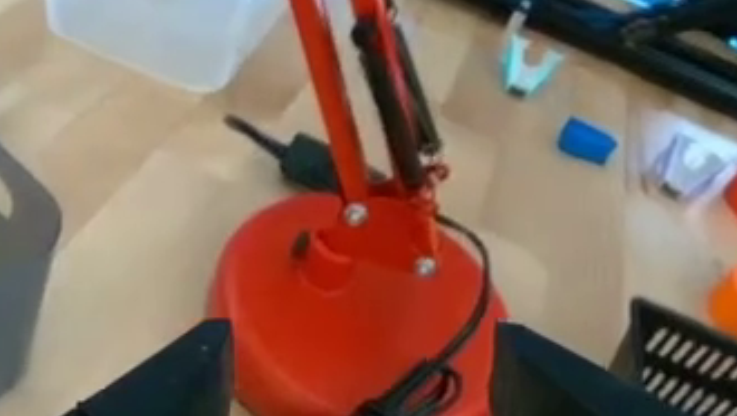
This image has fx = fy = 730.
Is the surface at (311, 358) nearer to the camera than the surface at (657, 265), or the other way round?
The surface at (311, 358).
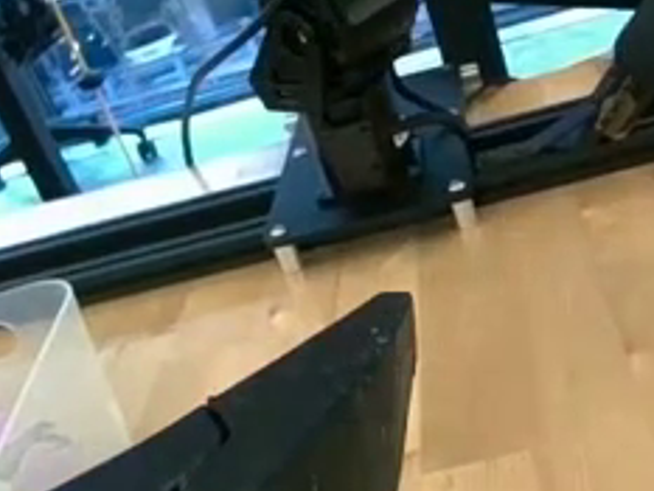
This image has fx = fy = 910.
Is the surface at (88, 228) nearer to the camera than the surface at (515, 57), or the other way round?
The surface at (88, 228).
